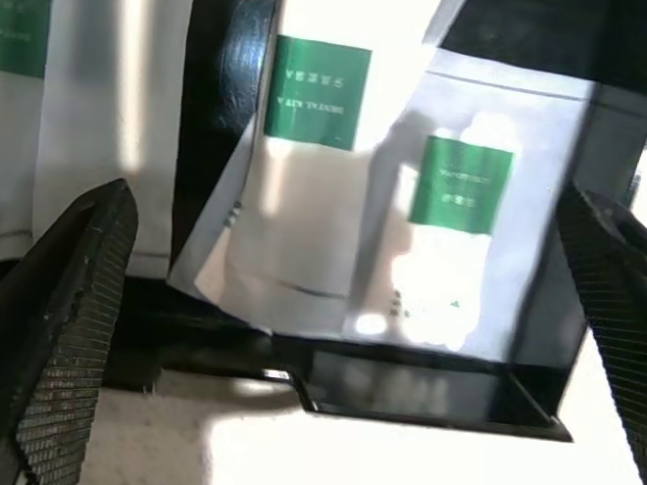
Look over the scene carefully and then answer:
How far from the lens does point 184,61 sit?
0.609ft

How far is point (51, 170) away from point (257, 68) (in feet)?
0.221

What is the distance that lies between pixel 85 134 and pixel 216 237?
0.164 feet

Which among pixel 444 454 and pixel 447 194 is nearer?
pixel 447 194

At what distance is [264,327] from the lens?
0.214 meters

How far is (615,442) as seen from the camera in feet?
0.862

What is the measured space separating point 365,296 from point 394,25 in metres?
0.085

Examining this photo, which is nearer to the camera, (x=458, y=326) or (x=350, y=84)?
(x=350, y=84)

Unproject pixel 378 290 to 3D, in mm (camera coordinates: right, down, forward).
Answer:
(18, 16, 211)

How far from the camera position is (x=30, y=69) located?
174mm

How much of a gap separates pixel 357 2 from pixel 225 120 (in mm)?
52

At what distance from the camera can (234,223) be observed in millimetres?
201

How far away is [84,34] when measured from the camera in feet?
0.566

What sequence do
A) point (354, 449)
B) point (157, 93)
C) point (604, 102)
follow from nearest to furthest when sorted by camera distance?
point (157, 93), point (604, 102), point (354, 449)

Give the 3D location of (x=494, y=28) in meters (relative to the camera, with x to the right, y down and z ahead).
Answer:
(0.052, -0.065, 0.195)

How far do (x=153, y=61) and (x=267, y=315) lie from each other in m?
0.088

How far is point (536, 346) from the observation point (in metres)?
0.225

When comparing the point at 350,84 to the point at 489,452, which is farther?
the point at 489,452

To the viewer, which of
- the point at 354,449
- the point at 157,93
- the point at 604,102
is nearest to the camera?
the point at 157,93

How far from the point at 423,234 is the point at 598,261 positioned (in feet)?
0.308

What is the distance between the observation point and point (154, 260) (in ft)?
0.657

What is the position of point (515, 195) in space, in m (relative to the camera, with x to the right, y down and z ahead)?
(0.061, -0.015, 0.208)

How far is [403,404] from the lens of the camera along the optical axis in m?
0.191
